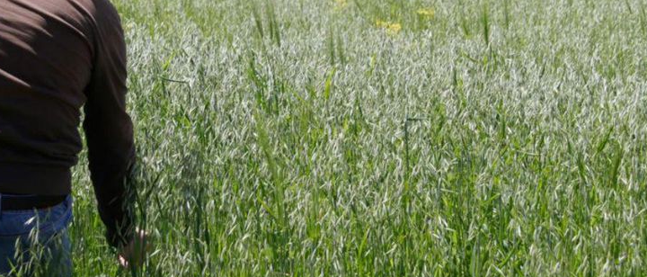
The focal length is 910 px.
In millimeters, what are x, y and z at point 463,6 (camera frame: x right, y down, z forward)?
(1047, -985, 6794)

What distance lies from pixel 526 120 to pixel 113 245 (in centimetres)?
168

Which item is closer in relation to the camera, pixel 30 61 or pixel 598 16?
pixel 30 61

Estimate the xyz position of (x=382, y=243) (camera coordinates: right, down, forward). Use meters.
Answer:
(0.16, 0.29, 2.46)

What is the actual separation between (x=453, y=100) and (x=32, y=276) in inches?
76.0

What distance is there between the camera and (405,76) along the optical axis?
4066 mm

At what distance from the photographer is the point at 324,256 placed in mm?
2468

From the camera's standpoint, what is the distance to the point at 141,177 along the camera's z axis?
2.48 meters

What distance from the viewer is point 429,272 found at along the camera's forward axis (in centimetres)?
235

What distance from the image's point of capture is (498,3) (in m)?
6.98

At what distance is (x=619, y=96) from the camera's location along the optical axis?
360 cm

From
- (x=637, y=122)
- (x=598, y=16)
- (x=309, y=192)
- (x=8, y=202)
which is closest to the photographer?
(x=8, y=202)

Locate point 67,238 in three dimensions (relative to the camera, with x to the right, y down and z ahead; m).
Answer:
(-0.63, 0.25, 2.25)

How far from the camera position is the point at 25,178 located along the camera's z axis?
2072 mm

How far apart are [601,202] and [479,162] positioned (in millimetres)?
451

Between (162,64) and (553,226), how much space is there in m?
2.43

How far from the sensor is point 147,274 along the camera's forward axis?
7.44ft

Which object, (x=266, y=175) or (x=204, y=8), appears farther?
(x=204, y=8)

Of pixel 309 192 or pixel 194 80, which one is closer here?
pixel 309 192

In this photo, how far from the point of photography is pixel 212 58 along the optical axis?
4.34 metres

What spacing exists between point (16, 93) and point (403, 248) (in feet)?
3.68

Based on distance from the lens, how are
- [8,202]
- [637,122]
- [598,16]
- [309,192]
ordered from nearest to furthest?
[8,202]
[309,192]
[637,122]
[598,16]

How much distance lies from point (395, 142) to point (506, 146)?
16.7 inches
